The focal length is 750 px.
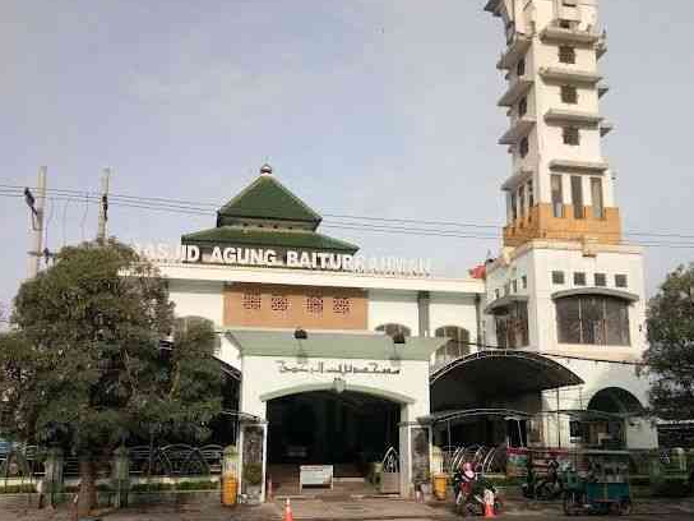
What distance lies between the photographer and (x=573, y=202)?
129 feet

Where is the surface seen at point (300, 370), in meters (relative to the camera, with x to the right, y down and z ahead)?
(-1.71, 4.05, 27.36)

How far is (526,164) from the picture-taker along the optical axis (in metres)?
40.4

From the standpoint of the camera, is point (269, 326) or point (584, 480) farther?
point (269, 326)

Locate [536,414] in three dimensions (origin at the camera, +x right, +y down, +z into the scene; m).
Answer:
(7.44, 6.04, 29.49)

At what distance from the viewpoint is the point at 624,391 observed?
34261mm

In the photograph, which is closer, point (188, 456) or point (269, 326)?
point (188, 456)

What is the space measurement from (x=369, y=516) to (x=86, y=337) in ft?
32.3

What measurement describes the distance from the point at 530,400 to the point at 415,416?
8.47m

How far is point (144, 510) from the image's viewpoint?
23460mm

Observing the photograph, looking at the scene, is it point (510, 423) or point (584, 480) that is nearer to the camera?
point (584, 480)

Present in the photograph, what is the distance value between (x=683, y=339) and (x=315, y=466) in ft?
46.9

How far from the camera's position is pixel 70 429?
64.6 ft

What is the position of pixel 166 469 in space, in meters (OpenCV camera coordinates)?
(-6.18, 7.14, 25.44)

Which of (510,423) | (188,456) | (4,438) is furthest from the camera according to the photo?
(510,423)

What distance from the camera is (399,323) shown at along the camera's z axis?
3946cm

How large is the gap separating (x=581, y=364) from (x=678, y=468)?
18.7ft

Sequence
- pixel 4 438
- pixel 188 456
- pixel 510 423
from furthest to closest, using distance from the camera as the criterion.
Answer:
pixel 510 423 > pixel 188 456 > pixel 4 438

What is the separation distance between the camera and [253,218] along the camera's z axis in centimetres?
4230

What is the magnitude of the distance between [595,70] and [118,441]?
3206 cm

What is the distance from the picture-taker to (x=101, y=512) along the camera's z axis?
74.1ft

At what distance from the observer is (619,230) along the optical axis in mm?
39171

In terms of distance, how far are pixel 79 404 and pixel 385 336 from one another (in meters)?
13.1
